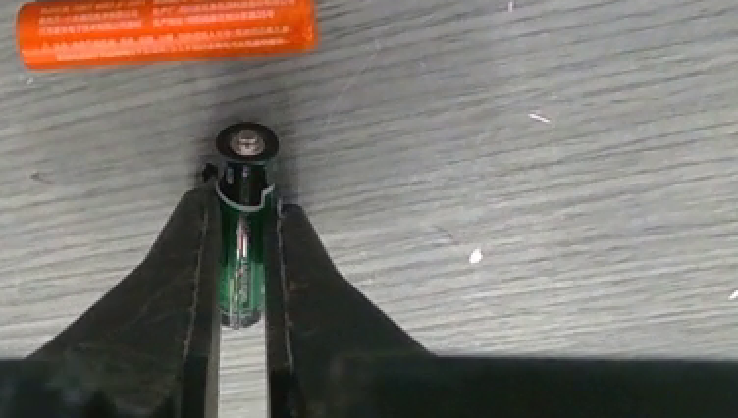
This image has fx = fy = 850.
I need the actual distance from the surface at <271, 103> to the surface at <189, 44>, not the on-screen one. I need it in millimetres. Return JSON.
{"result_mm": 23}
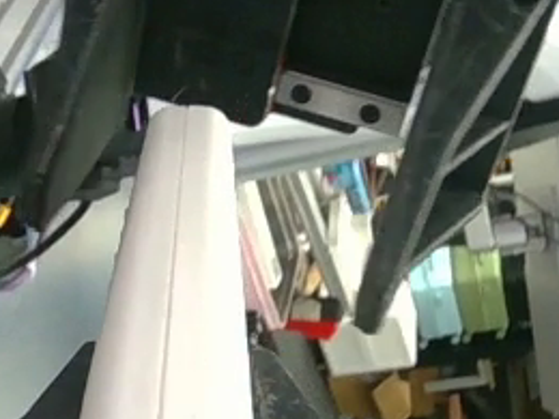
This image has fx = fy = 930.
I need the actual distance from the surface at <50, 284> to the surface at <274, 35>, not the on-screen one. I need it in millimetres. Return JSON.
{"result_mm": 506}
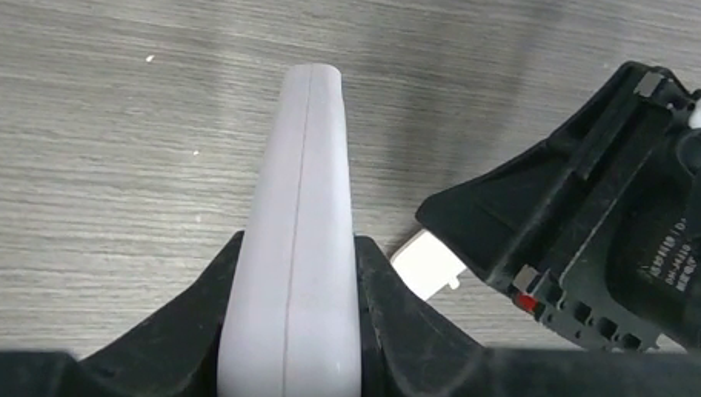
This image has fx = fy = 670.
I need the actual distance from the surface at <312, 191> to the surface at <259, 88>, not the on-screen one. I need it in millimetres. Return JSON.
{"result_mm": 195}
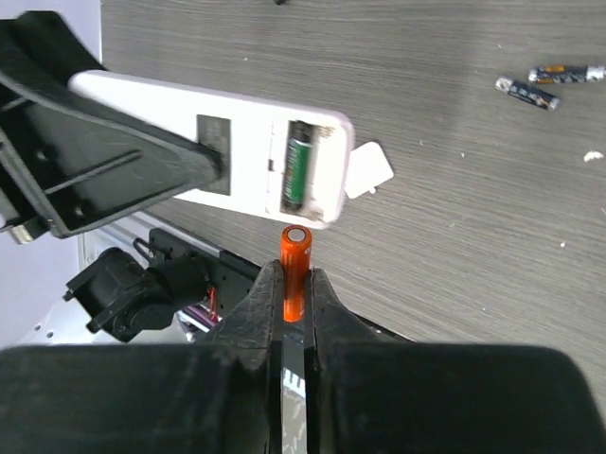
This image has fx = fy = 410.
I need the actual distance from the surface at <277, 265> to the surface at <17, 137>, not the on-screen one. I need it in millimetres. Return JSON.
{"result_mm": 133}
